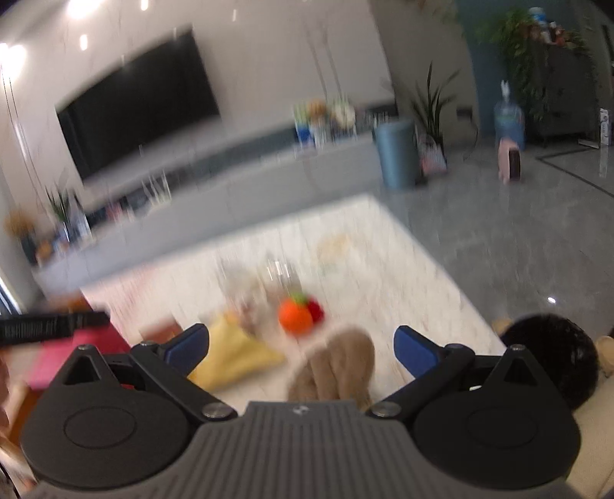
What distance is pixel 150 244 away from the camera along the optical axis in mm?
1780

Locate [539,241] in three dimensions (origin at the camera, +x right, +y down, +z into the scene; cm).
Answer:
(95.8, -7.2, 88.5)

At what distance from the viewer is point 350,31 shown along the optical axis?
1.427 metres

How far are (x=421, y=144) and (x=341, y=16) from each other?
40.02 inches

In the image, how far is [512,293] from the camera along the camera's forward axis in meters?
0.754

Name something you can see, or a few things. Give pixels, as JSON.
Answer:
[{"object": "beige plush", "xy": [338, 370]}]

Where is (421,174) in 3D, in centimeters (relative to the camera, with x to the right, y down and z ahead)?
(70.1, -50.3, 157.6)

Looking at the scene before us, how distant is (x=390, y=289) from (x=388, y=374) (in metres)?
0.136

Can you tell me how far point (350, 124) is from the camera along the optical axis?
1.675 m

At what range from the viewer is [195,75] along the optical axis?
4.578ft

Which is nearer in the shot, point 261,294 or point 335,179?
point 261,294

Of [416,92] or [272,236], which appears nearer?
[272,236]

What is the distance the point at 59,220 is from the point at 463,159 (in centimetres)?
308.1

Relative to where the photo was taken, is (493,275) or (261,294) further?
(493,275)

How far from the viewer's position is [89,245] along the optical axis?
5.602 feet

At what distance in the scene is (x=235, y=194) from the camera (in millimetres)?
1698

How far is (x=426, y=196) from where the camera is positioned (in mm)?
1434

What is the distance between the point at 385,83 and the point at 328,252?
5.644 ft
